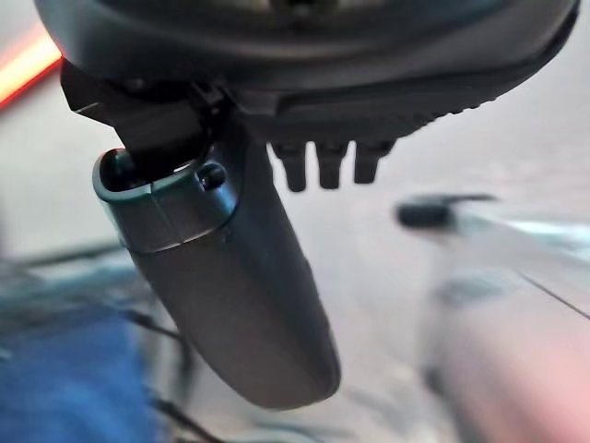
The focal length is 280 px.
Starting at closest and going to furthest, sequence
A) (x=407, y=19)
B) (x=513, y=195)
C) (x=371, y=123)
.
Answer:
(x=407, y=19) < (x=371, y=123) < (x=513, y=195)

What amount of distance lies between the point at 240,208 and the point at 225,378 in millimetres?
49

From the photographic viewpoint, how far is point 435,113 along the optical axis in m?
0.058

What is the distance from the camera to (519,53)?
4.8 cm

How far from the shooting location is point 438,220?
51.8 centimetres

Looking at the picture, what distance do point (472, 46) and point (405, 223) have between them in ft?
1.709

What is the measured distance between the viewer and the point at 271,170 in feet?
0.233

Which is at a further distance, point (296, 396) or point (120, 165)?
point (296, 396)

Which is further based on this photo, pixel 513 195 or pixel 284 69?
pixel 513 195

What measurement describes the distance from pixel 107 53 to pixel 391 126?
0.058 metres

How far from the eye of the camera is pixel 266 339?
0.071 metres

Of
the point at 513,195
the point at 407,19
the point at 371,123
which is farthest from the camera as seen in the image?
the point at 513,195

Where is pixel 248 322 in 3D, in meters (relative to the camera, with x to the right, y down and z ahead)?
(-0.011, 0.022, 0.068)

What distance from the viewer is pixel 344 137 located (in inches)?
2.70

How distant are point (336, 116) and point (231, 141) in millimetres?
23

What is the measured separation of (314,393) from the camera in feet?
0.269

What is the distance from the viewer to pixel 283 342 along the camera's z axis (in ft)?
0.238

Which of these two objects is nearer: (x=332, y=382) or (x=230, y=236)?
(x=230, y=236)

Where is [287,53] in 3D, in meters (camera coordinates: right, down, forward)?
(-0.001, -0.029, 0.045)

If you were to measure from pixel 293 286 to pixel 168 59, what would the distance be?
5.4 cm

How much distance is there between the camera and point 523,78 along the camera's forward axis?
5.2 cm

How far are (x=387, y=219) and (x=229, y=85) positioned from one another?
0.528 meters

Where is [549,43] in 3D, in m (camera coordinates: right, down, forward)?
(0.044, -0.032, 0.046)
